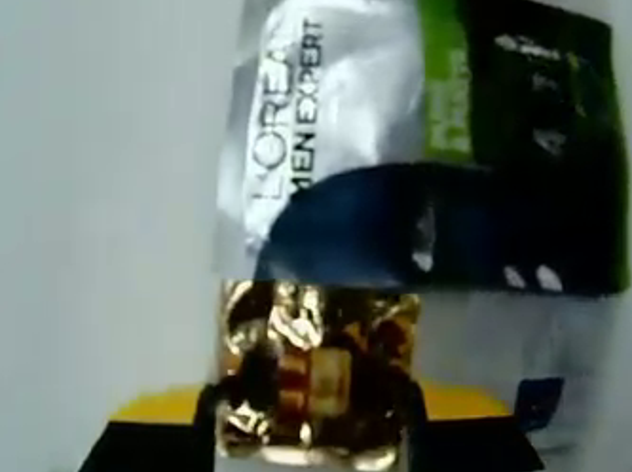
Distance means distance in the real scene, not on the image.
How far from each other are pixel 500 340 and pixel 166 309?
0.114 meters

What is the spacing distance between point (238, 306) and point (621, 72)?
0.616 feet

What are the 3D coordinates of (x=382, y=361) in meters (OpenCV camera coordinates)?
(0.021, 0.040, 0.122)

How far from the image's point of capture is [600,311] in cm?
12.9

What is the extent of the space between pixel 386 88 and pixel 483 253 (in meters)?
0.063

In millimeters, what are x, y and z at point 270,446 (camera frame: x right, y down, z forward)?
(-14, 70, 120)

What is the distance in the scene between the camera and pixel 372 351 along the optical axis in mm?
122

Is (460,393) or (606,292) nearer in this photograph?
(460,393)

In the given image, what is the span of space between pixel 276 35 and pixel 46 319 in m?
0.134

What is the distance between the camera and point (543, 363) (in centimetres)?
12.7

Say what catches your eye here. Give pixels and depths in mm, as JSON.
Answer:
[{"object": "crinkled gold foil sachet", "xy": [319, 361], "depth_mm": 122}, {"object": "blue label", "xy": [541, 399], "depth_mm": 127}]

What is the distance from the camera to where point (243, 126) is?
126mm

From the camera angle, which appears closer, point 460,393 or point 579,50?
point 460,393

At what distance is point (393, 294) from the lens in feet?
0.402

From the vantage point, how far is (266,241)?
12.5 centimetres

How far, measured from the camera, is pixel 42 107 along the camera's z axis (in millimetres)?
126

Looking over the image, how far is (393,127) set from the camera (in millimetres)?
125
